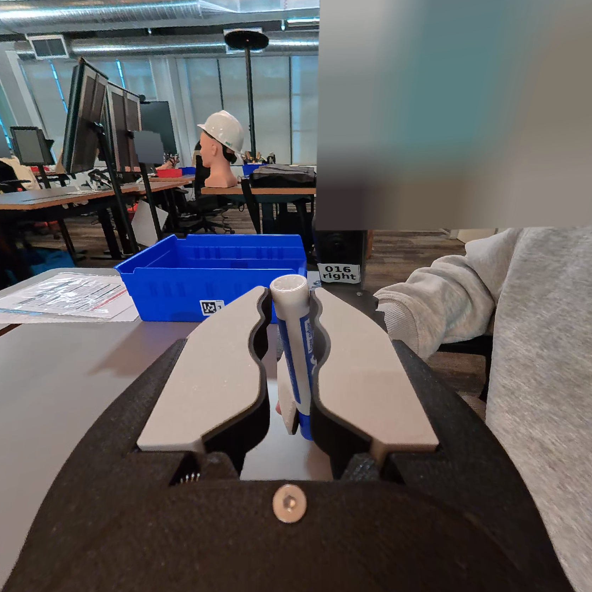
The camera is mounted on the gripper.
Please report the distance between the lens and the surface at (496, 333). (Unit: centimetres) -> 30.5 cm
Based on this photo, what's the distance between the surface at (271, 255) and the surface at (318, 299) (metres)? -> 0.521 m
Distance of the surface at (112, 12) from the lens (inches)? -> 165.3 in
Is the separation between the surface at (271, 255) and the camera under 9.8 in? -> no
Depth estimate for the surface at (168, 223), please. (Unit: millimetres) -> 4003 mm
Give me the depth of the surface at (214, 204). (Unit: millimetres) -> 3579 mm
